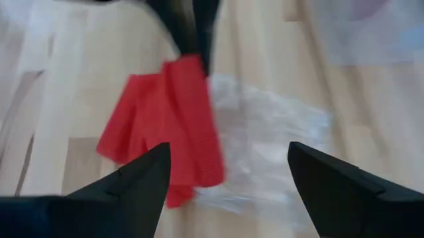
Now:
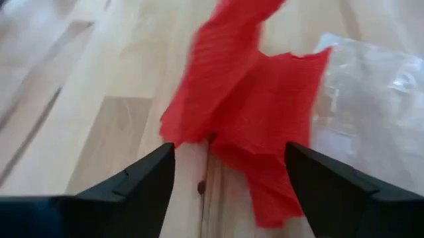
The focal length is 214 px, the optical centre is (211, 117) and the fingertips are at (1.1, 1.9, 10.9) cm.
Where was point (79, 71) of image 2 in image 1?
[43, 120]
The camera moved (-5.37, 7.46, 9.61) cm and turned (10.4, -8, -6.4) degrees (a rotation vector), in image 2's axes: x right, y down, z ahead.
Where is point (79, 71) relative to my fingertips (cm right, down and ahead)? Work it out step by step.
In image 1: (43, 120)
Lens distortion: small
With the camera's turn undone = (43, 120) rotated by (-10.4, 8, 6.4) degrees = (84, 141)
Parallax in y = 141 - 71 = 70 px
Pixels from centre = 141 - 117 = 24 px
Depth = (focal length * move down - pixels from centre * move ahead) / parallax = (214 * 7.46 - 24 * 9.61) / 70 = (1596.44 - 230.64) / 70 = 1365.8 / 70 = 19.5 cm
Right of the camera ≈ -12.2 cm
Down from the camera ≈ -4.3 cm
Offset = (right, down, depth) - fingertips = (-12.2, -4.3, 19.5) - (1.1, 1.9, 10.9) = (-13.3, -6.2, 8.6) cm
Between the fingers? no
